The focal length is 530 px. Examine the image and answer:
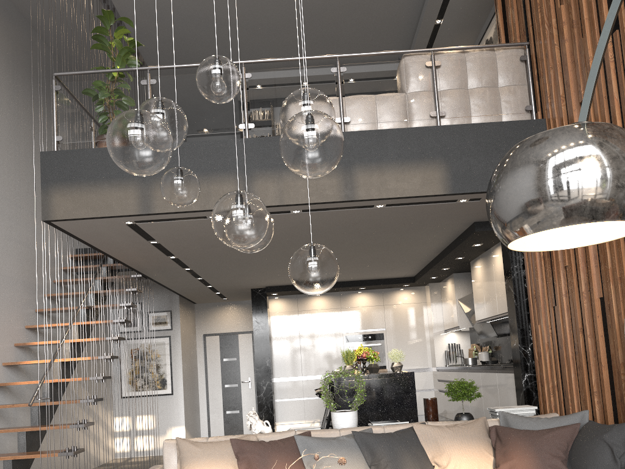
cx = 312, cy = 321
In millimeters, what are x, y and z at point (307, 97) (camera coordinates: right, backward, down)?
(-21, -2165, -908)

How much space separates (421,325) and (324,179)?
512 centimetres

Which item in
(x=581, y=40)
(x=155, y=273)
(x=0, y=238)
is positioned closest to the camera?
(x=581, y=40)

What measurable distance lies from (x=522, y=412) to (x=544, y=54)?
3001 mm

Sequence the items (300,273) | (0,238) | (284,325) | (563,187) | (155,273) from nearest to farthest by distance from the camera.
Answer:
1. (563,187)
2. (300,273)
3. (0,238)
4. (155,273)
5. (284,325)

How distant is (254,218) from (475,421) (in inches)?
97.6

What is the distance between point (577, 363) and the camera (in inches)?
170

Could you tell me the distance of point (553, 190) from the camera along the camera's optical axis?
97cm

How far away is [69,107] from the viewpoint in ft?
15.3

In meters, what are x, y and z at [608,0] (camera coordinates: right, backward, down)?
(1.99, -3.59, -2.15)

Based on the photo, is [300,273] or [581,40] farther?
[581,40]

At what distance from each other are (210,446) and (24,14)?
20.9 feet

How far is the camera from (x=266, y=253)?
6278mm

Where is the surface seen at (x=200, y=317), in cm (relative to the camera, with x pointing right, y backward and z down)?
(-215, -1024, -7)

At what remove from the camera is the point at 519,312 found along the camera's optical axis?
520cm

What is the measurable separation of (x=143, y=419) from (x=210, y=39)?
592 centimetres

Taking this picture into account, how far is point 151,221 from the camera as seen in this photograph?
186 inches

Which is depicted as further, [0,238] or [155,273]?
[155,273]

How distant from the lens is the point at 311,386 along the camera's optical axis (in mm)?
9058

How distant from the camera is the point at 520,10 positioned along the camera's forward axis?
494 centimetres

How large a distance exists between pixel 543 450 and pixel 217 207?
2530 mm

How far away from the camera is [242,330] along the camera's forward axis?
10222 millimetres

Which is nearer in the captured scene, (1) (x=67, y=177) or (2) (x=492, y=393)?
(1) (x=67, y=177)
